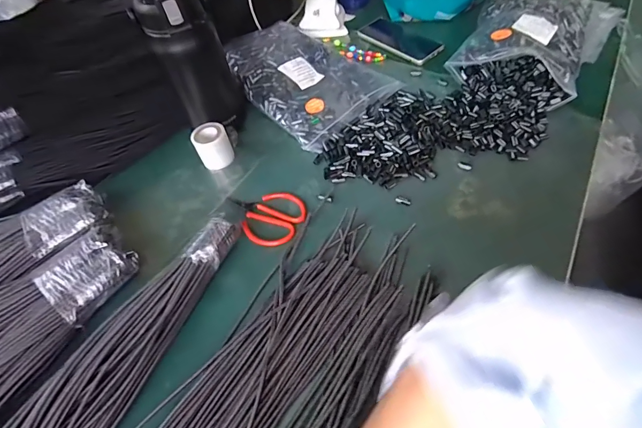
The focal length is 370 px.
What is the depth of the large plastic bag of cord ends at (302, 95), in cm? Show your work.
Opposite edges: (225, 46), (402, 84)
Actual size ~ 31.2 cm
Size in pixels = sqrt((402 - 225)**2 + (84 - 46)**2) = 181 px
Depth = focal length * actual size / size in pixels = 370 * 31.2 / 181 = 63.8 cm
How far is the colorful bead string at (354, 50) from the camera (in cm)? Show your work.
Opposite edges: (326, 38), (381, 63)
Actual size ~ 11.6 cm
Size in pixels = sqrt((381 - 326)**2 + (63 - 38)**2) = 60 px
Depth = focal length * actual size / size in pixels = 370 * 11.6 / 60 = 71.5 cm
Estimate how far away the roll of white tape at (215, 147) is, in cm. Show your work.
Opposite edges: (202, 124), (224, 168)
Actual size ~ 7.2 cm
Size in pixels = sqrt((224 - 202)**2 + (168 - 124)**2) = 49 px
Depth = focal length * actual size / size in pixels = 370 * 7.2 / 49 = 54.4 cm
